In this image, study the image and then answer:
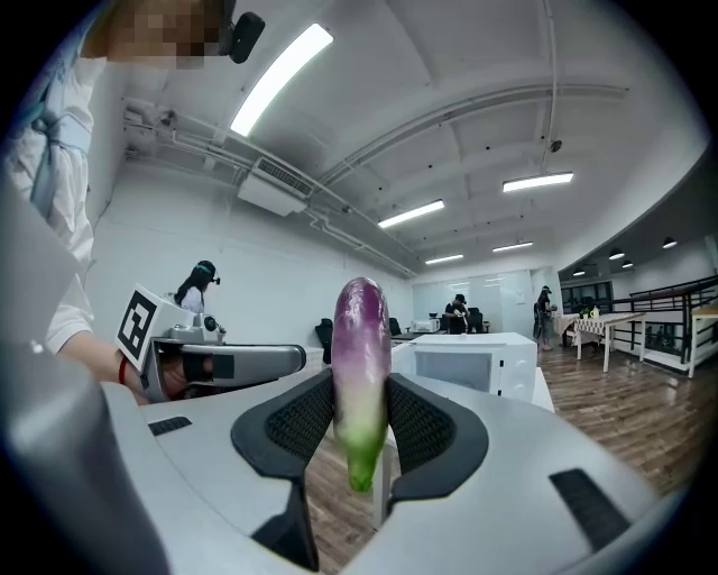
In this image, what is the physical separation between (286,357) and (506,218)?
5.975 m

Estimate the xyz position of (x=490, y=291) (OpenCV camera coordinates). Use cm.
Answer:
(438.3, 10.8, 484.8)

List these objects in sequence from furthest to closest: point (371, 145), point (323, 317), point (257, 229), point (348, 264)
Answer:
point (348, 264)
point (323, 317)
point (257, 229)
point (371, 145)

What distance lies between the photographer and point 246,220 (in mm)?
2247

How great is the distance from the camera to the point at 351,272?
4.034m

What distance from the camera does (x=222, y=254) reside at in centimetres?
196.2

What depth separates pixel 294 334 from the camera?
270.2 cm

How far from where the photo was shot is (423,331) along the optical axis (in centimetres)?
306.5

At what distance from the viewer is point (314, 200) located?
2.750 m

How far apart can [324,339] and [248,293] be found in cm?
147.7

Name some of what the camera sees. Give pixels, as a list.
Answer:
- eggplant [362, 359]

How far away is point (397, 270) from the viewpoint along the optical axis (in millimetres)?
5963

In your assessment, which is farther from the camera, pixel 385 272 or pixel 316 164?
pixel 385 272

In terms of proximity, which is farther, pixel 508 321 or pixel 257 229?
pixel 508 321

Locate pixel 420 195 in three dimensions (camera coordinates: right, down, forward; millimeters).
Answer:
(1327, -2026, 3343)

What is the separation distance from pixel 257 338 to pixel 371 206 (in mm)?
3338

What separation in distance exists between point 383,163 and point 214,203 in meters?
2.731

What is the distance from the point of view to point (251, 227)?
2319 mm
